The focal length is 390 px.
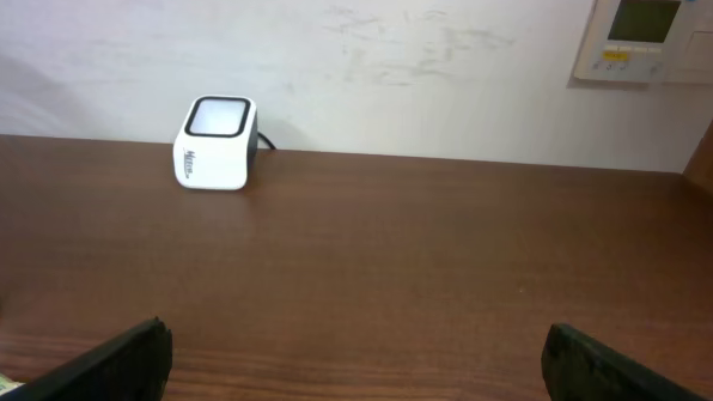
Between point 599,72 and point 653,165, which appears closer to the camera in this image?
point 599,72

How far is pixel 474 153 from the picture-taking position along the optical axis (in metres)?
0.630

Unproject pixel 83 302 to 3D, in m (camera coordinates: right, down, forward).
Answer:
(-0.227, 0.084, 0.319)

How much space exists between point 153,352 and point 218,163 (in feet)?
1.368

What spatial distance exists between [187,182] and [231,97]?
5.45 inches

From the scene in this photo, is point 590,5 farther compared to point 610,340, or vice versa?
point 590,5

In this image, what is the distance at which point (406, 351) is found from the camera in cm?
29.6

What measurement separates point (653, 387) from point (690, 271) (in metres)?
0.465

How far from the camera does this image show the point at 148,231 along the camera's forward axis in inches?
16.14

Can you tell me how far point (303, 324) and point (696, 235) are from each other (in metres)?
0.493

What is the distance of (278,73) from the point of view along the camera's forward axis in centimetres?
56.7

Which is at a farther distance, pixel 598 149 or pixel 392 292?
pixel 598 149

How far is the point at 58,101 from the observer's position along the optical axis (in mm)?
589

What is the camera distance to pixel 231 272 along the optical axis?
36.1 centimetres

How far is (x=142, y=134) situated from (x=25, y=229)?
10.06 inches

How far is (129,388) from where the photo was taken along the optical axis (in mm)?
79

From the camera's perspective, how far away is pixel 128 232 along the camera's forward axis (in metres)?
0.406

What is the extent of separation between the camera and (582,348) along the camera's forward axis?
0.080m

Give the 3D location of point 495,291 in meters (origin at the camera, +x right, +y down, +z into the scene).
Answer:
(0.130, 0.085, 0.363)

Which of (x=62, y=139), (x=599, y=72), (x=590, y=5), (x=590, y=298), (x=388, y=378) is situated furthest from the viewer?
(x=62, y=139)

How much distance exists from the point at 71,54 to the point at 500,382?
26.74 inches

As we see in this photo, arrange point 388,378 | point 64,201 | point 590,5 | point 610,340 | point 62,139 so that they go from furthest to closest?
1. point 62,139
2. point 590,5
3. point 64,201
4. point 610,340
5. point 388,378

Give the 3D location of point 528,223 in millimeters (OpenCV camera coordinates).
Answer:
(209, 28, 473)
